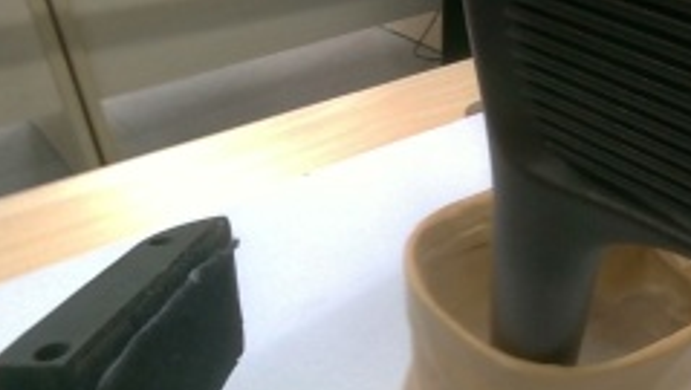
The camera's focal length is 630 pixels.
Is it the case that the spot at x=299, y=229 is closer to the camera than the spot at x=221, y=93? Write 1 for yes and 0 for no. 1
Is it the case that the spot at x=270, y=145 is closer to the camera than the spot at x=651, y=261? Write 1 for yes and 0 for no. 0
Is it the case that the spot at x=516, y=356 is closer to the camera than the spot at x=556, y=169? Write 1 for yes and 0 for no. 0
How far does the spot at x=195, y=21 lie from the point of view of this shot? 1.428m.
